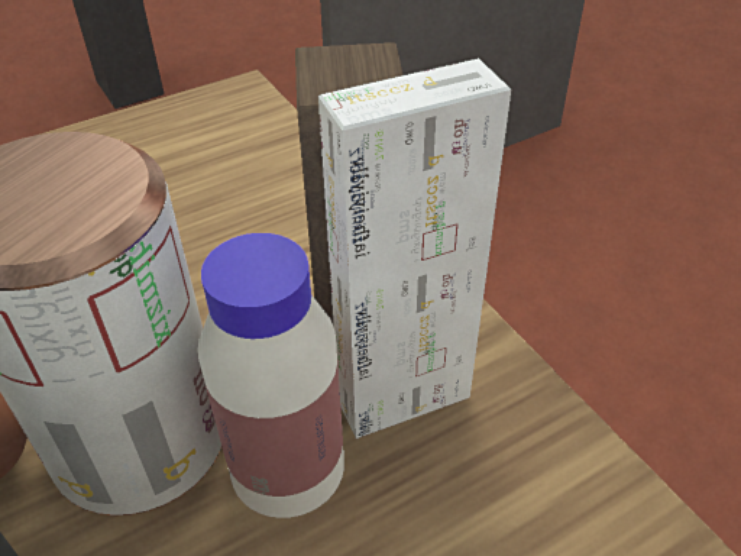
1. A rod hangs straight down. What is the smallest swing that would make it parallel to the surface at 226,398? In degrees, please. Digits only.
0
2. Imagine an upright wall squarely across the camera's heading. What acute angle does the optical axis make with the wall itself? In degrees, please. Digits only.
45
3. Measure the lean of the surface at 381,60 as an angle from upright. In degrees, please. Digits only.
90
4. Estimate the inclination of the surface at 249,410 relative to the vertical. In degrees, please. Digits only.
0
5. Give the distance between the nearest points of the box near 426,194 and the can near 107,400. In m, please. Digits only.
0.045
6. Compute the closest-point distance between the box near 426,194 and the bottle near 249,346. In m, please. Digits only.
0.007
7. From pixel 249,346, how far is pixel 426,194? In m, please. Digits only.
0.067
